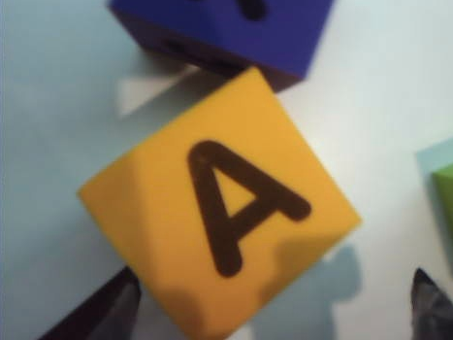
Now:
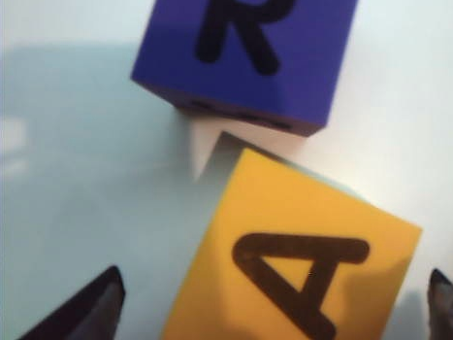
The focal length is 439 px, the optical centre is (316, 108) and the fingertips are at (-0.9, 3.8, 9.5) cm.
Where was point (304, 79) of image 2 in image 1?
[288, 28]
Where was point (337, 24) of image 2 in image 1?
out of view
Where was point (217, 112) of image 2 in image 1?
[189, 57]
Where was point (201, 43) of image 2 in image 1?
out of view
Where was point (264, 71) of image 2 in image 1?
[249, 15]
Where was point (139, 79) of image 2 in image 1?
[116, 9]
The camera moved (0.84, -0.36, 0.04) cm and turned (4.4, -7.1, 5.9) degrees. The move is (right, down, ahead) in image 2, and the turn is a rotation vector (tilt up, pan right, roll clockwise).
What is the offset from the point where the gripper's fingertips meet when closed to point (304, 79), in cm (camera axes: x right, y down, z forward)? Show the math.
In image 1: (288, 28)
Lens distortion: small
Corrected for the turn = (288, 28) rotated by (-4.4, 7.1, -5.9) degrees = (336, 63)
Disparity in x = 336 - 304 = 32 px
Pixels from centre = 336 - 316 = 20 px
Depth = (focal length * move right - pixels from centre * move ahead) / disparity = (439 * 0.84 - 20 * 0.04) / 32 = (368.76 - 0.8) / 32 = 367.96 / 32 = 11.5 cm
Right of the camera = (x - centre x) * depth / focal length = (304 - 316) * 11.5 / 439 = -0.3 cm
Down from the camera = (y - centre y) * depth / focal length = (79 - 108) * 11.5 / 439 = -0.8 cm
Offset = (right, down, depth) - fingertips = (-0.3, -0.8, 11.5) - (-0.9, 3.8, 9.5) = (0.6, -4.6, 2.0) cm
Between the fingers? no
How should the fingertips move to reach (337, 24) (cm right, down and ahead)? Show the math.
In image 1: out of view, so can't triangulate
Depth ≈ 11.0 cm
Right of the camera = (x - centre x) * depth / focal length = (337 - 316) * 11.0 / 439 = 0.5 cm
Down from the camera = (y - centre y) * depth / focal length = (24 - 108) * 11.0 / 439 = -2.1 cm
Offset = (right, down, depth) - fingertips = (0.5, -2.1, 11.0) - (-0.9, 3.8, 9.5) = (1.4, -5.9, 1.5) cm
Between the fingers? no
